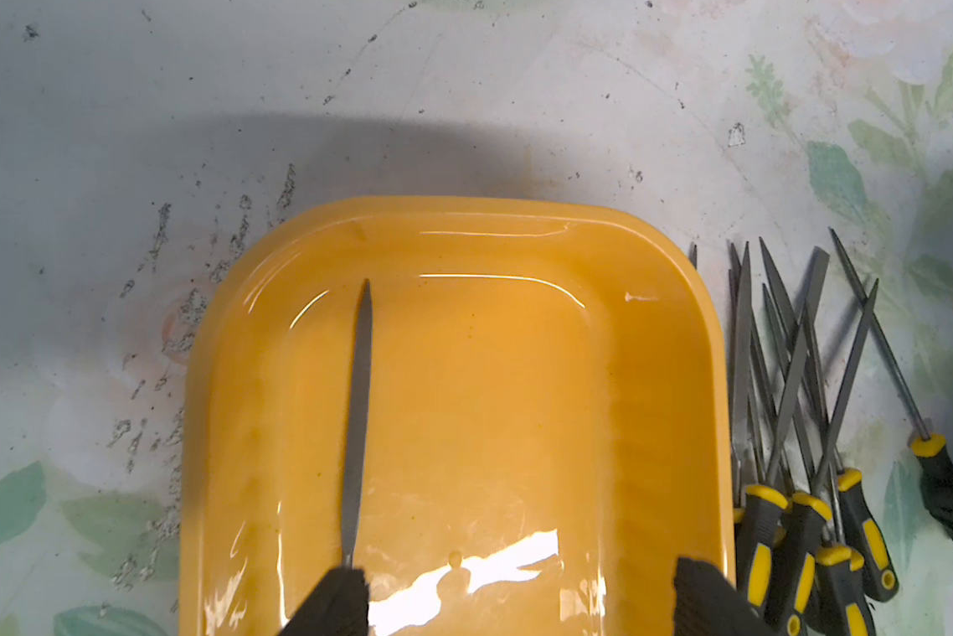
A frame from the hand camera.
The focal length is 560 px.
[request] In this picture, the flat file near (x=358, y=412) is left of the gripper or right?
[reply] left
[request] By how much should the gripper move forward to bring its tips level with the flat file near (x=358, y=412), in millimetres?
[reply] 105
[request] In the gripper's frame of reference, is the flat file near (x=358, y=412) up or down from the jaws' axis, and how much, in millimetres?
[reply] down 60
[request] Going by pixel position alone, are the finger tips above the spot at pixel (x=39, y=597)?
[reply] yes
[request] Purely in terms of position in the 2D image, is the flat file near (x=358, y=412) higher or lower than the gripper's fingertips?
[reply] higher
